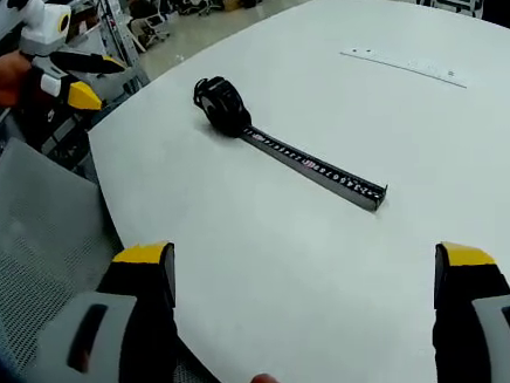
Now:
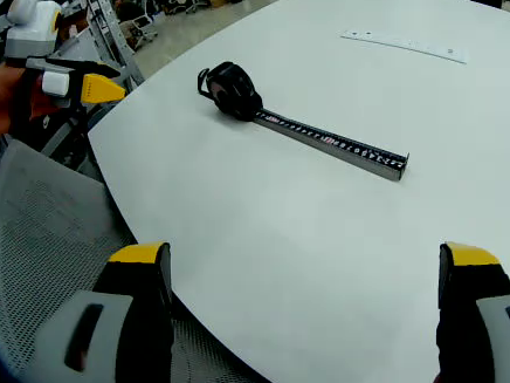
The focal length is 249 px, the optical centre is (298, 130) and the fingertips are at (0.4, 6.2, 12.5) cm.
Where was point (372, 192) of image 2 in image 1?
[348, 221]
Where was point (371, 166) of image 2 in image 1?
[348, 195]
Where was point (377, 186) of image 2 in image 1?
[353, 215]
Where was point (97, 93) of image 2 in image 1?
[79, 101]
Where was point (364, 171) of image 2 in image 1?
[342, 199]
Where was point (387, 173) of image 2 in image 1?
[364, 202]
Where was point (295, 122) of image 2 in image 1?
[279, 142]
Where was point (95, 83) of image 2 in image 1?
[77, 93]
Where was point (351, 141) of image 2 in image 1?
[331, 166]
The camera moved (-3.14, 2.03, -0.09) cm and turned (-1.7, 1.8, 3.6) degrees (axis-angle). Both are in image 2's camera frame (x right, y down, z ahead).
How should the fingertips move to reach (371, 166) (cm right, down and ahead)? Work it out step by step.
Same point in image 1: (348, 195)
Lens distortion: small
Without the rotation = (348, 195) rotated by (1.7, -1.8, -3.6) degrees = (343, 184)
Shift in x = 343 - 371 = -28 px
Pixels from centre = 343 - 298 = 45 px
Depth = (focal length * move right - pixels from centre * move ahead) / shift = (249 * (-3.14) - 45 * (-0.09)) / (-28) = (-781.86 - (-4.05)) / (-28) = -777.81 / (-28) = 27.8 cm
Right of the camera ≈ 8.5 cm
Down from the camera ≈ 4.2 cm
From the fingertips = (right, down, depth) - fingertips = (8.5, 4.2, 27.8) - (0.4, 6.2, 12.5) = (8.1, -2.0, 15.3) cm
Would the fingertips close on that exact spot? no
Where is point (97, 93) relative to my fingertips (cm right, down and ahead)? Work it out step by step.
Same point in image 1: (79, 101)
Lens distortion: too large to triangulate
Estimated depth ≈ 19.1 cm
Right of the camera ≈ -20.5 cm
Down from the camera ≈ -3.8 cm
From the fingertips = (right, down, depth) - fingertips = (-20.5, -3.8, 19.1) - (0.4, 6.2, 12.5) = (-20.9, -10.0, 6.6) cm
Would the fingertips close on that exact spot? no
